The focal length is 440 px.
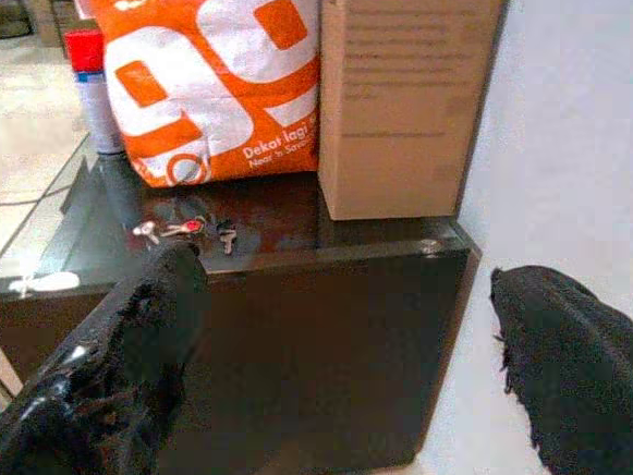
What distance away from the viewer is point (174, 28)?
0.532 meters

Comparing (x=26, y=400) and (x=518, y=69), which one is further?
(x=518, y=69)

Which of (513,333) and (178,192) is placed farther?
(178,192)

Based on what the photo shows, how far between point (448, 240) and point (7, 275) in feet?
1.708

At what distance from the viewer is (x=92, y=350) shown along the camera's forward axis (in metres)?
0.064

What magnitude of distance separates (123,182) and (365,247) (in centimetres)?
39.6

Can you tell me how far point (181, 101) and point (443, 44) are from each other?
1.090 feet

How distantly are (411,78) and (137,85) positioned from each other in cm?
34.8

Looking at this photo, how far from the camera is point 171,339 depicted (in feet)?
0.262

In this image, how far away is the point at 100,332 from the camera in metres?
0.067

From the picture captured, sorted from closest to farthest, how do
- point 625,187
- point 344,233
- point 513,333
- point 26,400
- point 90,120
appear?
point 26,400 → point 513,333 → point 625,187 → point 344,233 → point 90,120

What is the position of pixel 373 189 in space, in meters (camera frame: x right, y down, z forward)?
(0.071, -0.061, 0.554)

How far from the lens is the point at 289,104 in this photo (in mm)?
599

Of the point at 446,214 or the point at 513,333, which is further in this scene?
the point at 446,214

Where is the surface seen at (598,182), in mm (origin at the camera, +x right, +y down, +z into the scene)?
(231, -45, 360)

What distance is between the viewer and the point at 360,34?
0.445m

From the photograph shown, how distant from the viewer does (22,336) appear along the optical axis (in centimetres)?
49.7

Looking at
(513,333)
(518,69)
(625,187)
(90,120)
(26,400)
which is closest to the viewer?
(26,400)

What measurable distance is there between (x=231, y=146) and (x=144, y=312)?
56.8 cm

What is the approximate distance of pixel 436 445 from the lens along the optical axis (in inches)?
29.69

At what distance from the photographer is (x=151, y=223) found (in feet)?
1.872

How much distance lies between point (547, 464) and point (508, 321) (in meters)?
0.027

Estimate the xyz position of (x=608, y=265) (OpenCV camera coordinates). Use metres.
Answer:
(0.236, 0.022, 0.356)
